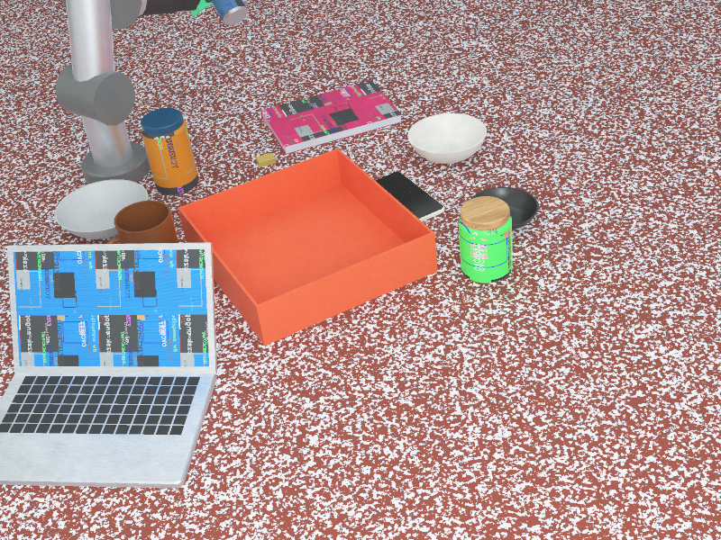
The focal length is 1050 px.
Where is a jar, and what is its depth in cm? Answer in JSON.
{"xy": [169, 151], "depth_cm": 183.6}
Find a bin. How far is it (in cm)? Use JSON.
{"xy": [308, 243], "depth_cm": 173.4}
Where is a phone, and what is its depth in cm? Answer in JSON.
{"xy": [411, 195], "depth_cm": 180.6}
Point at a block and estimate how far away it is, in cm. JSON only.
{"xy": [266, 159], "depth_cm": 194.2}
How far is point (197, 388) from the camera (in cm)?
146.9
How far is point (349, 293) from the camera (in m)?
1.58
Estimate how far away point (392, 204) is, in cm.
169.5
